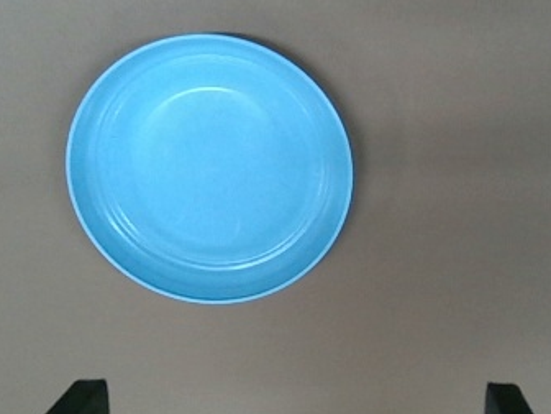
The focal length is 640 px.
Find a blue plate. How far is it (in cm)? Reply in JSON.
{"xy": [209, 163], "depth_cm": 46.4}
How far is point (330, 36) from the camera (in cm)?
44.3
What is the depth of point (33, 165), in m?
0.464
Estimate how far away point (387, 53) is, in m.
0.449
